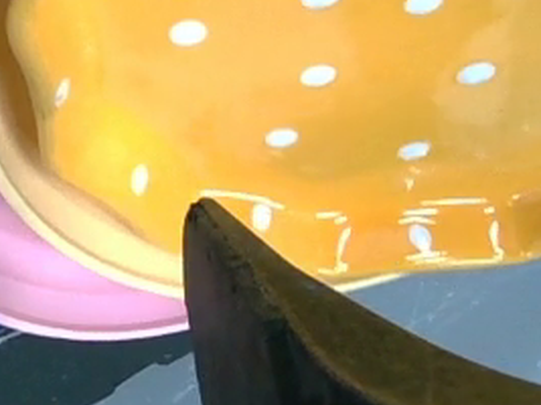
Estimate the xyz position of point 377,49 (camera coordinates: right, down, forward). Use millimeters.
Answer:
(22, -32, 191)

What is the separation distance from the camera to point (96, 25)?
0.163 m

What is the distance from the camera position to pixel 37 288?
20.9cm

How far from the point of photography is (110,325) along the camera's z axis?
9.06 inches

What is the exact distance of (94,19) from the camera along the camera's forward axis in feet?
0.531

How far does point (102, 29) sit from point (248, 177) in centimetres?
6.1

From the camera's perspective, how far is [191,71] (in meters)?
0.181

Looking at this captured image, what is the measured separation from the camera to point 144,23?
167 millimetres

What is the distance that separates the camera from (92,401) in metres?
0.292

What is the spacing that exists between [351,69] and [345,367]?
12.2cm

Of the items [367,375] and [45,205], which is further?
[45,205]

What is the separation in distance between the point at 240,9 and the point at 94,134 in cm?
4.0

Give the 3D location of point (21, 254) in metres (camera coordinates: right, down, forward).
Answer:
(-0.058, 0.012, 0.200)

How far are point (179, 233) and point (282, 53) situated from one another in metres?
0.052

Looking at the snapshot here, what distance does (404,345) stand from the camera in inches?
3.57

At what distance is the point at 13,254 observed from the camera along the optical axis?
198 mm

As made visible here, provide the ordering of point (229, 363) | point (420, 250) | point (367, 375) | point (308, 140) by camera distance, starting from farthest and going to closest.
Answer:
point (420, 250), point (308, 140), point (229, 363), point (367, 375)

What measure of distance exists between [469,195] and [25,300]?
4.51 inches

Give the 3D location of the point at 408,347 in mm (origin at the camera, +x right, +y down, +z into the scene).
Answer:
(12, 13, 90)

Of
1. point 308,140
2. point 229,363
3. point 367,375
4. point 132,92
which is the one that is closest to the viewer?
point 367,375

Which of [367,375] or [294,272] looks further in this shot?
[294,272]

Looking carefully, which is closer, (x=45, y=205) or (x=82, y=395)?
(x=45, y=205)
